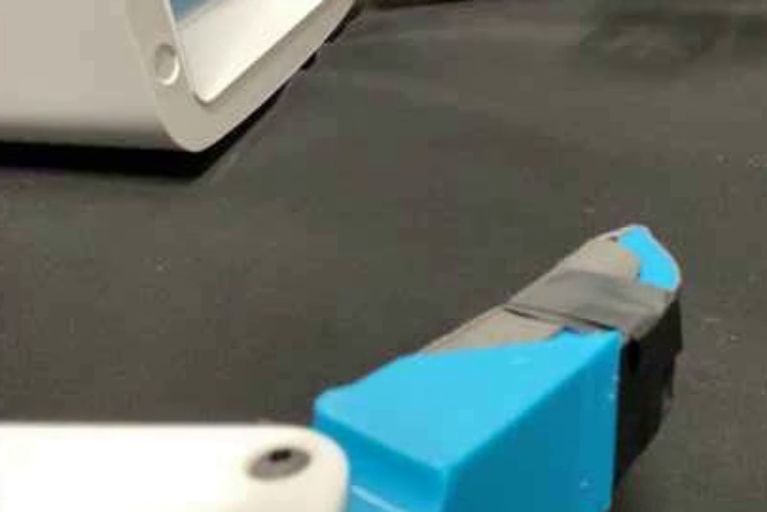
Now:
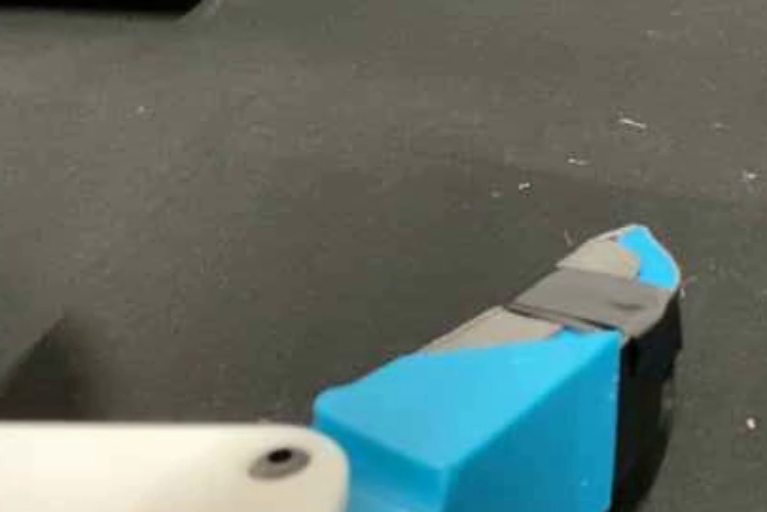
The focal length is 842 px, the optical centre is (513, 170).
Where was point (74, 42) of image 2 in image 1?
[99, 203]
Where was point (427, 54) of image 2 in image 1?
[400, 220]
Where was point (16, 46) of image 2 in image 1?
[47, 205]
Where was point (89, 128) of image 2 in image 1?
[115, 281]
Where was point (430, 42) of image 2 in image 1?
[404, 210]
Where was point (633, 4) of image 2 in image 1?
[571, 182]
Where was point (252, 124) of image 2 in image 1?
[254, 280]
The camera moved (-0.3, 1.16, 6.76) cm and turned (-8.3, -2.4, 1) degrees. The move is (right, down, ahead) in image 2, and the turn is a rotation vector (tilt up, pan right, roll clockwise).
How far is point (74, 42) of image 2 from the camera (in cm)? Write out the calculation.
Same point in image 1: (99, 203)
Lens distortion: too large to triangulate
Depth by eye: about 35.0 cm
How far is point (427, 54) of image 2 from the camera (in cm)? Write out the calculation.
Same point in image 1: (400, 220)
Lens distortion: small
Corrected for the turn = (400, 220) rotated by (8.3, 2.4, -1) degrees = (435, 99)
Disparity in y = 99 - 54 = 45 px
Pixels from centre = 99 - 170 = -71 px
Depth = (focal length * move down - pixels from centre * move ahead) / disparity = (842 * 1.16 - (-71) * 6.76) / 45 = (976.72 - (-479.96)) / 45 = 1456.68 / 45 = 32.4 cm
